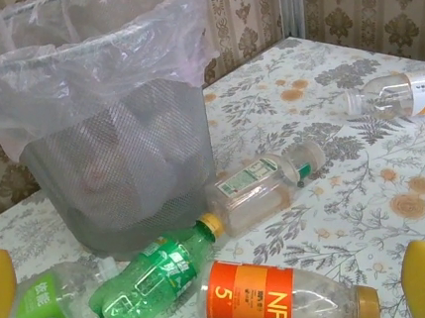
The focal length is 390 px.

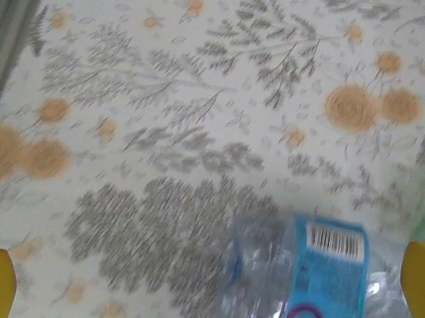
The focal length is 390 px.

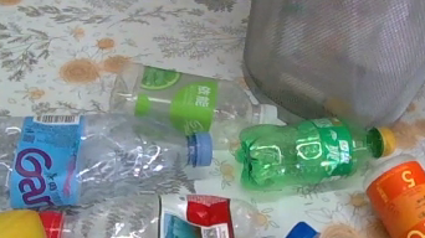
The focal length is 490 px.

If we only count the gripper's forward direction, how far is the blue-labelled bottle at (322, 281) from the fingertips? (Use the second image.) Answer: 9.3 centimeters ahead.
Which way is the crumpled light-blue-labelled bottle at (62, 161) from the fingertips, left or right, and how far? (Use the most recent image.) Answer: About 17.2 centimeters left, I think.
